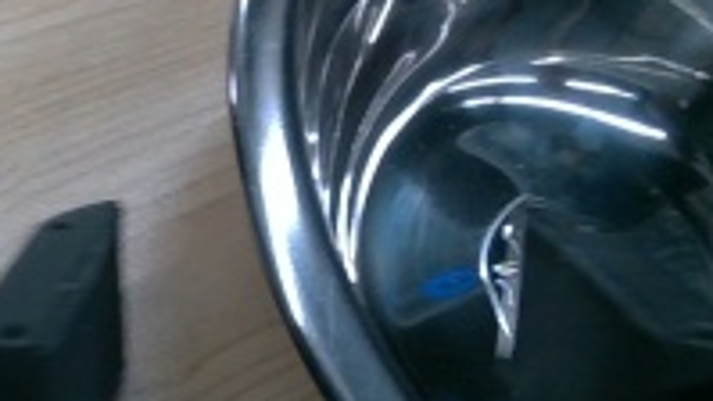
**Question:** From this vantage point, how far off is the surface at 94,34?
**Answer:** 13.1 centimetres

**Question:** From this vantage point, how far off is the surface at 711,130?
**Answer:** 14.3 centimetres

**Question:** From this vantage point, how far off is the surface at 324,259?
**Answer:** 7.2 centimetres

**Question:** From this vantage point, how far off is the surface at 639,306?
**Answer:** 7.8 centimetres

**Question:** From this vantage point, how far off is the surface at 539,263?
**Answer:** 9.4 centimetres

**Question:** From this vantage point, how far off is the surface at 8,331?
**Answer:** 6.5 centimetres

